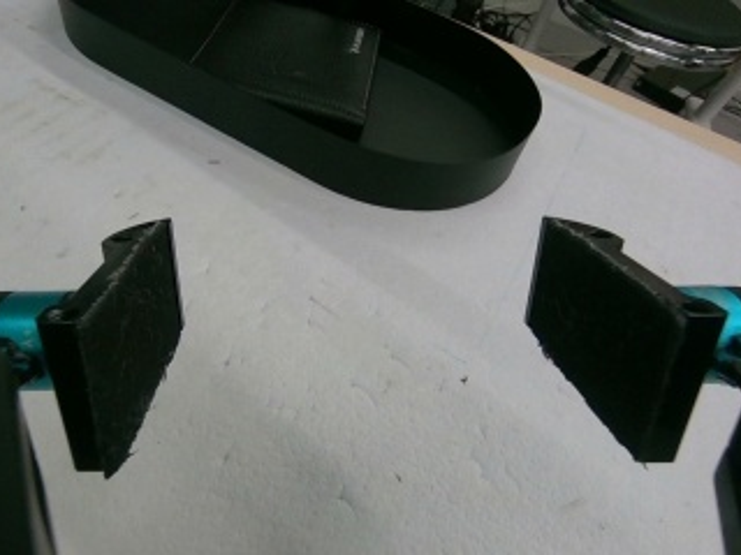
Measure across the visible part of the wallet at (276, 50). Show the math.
Real span ≈ 9.2 cm
Edges: (213, 32), (371, 77)
Span in the image = √((371 - 213)² + (77 - 32)²) = 164 px
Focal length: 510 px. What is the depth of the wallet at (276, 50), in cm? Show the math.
Depth = focal length · real span / span in the image = 510 · 9.2 / 164 = 28.6 cm
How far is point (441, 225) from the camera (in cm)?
23.5
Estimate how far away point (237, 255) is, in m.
0.206
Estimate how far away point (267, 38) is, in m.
0.288
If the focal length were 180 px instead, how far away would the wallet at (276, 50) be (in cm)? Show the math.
Depth = focal length · real span / span in the image = 180 · 9.2 / 164 = 10.1 cm
